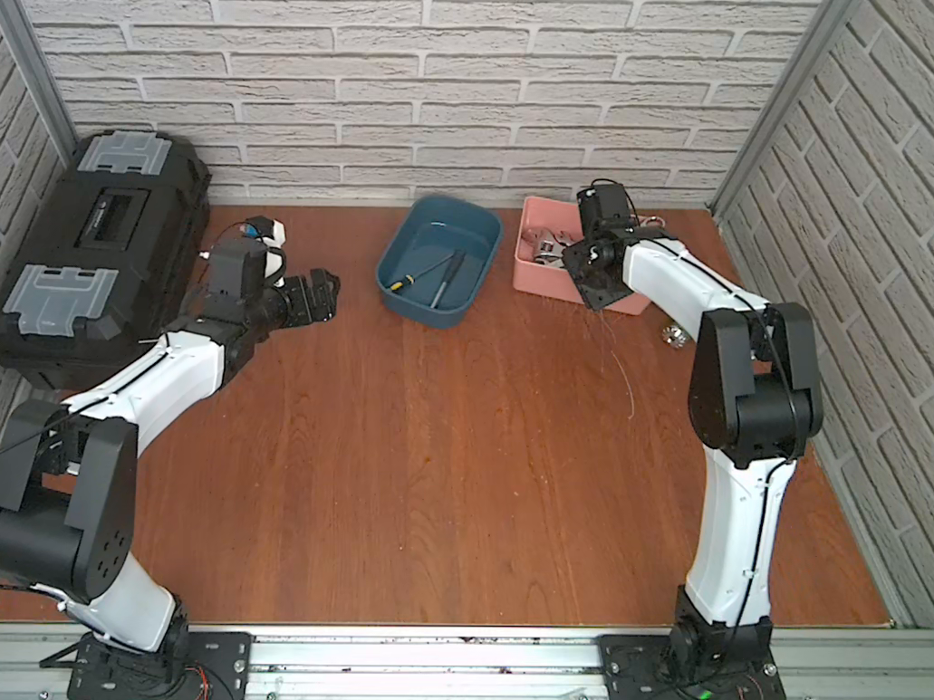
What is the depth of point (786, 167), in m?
1.087
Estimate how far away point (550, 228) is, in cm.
116.0
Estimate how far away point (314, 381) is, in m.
0.994
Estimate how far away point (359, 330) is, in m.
1.061
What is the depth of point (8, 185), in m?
0.983
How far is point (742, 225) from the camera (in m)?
1.217
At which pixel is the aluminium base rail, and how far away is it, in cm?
(385, 679), 76.5 cm
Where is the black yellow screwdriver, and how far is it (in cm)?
(404, 280), 110.2 cm
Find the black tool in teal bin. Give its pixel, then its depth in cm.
(448, 259), 114.1 cm
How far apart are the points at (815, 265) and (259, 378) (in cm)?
87.2
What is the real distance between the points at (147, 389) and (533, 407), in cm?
60.9
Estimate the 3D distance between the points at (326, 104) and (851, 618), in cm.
101.4
